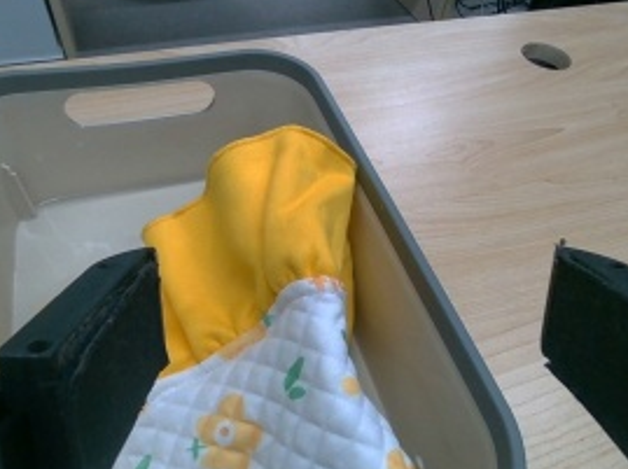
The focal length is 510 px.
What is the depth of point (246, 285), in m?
0.217
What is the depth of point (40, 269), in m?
0.287
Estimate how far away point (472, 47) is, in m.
0.496
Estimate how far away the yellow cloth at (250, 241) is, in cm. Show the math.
Physical size: about 7.2 cm
Endpoints: (224, 148), (268, 305)
Size in pixels = sqrt((268 - 224)^2 + (305 - 148)^2) = 163 px
Depth = focal length * physical size / size in pixels = 510 * 7.2 / 163 = 22.5 cm
